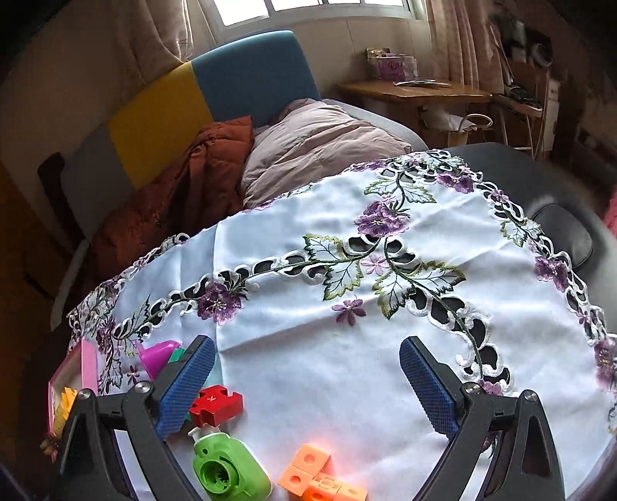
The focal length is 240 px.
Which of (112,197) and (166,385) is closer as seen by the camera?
(166,385)

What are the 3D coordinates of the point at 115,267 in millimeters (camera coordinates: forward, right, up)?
(475, -504, 6)

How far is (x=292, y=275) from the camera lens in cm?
25.2

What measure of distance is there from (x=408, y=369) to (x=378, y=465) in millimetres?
98

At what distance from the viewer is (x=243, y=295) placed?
252 mm

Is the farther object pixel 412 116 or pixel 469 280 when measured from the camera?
pixel 412 116

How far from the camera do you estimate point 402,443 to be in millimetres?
129

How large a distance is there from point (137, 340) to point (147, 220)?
42.3 centimetres

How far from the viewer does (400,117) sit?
2.110ft

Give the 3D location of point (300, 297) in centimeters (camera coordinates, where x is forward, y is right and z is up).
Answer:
(23.3, -0.6, -2.8)

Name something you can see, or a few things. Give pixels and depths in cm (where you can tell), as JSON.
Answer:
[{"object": "dark round table", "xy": [508, 168]}, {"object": "white floral cloth", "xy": [347, 326], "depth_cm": 20.3}, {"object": "wooden side table", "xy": [417, 90], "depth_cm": 59.5}, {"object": "pink cushion", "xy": [319, 142], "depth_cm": 43.3}]

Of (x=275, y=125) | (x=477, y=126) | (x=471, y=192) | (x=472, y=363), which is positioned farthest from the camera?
(x=477, y=126)

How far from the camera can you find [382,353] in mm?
181

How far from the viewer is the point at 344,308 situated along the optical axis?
212mm

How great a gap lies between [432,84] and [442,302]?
95.9 cm

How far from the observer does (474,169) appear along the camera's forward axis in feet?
0.95

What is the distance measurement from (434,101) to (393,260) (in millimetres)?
707

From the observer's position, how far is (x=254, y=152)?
0.52 meters
